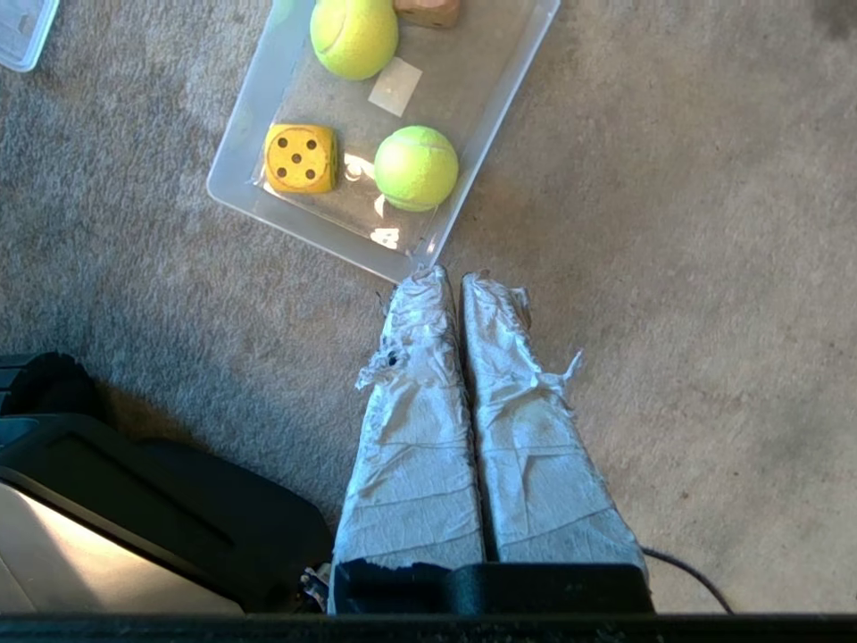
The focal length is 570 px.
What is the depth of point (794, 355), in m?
0.530
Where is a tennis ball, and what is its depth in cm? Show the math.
Position in the image: (356, 29)
Opposite edges: (311, 40), (397, 40)
Span in pixels = 397 − 311 = 86 px
Actual span ≈ 6.3 cm
Distance from the camera = focal length × actual span ÷ span in pixels = 570 × 6.3 ÷ 86 = 41.8 cm
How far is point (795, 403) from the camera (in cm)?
54.4
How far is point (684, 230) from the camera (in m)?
0.497
